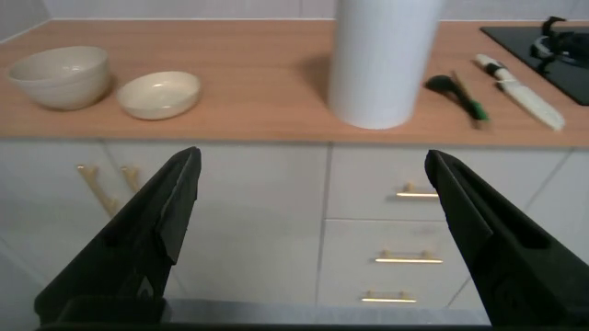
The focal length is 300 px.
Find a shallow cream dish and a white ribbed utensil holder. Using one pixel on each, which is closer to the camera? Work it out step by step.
Shallow cream dish: at (158, 94), depth ≈ 53.3 cm
White ribbed utensil holder: at (382, 56), depth ≈ 37.7 cm
Comparison: 37.7 < 53.3
Closer to the camera: white ribbed utensil holder
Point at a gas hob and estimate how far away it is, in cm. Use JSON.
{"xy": [548, 46], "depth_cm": 66.7}
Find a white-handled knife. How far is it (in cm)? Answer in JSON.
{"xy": [520, 89], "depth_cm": 52.8}
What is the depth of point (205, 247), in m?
0.714
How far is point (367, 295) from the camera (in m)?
0.849
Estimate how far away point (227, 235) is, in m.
0.670
